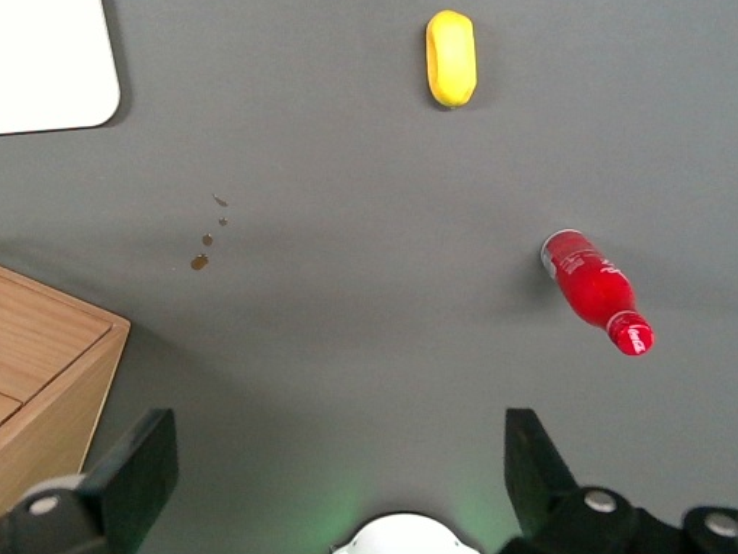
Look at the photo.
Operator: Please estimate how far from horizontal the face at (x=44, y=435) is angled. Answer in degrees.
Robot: 88
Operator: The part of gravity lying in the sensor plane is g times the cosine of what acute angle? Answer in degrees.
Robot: 68
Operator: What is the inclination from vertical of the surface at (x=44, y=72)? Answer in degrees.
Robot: 89
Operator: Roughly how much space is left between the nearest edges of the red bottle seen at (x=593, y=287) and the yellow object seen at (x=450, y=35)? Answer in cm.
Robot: 16.3
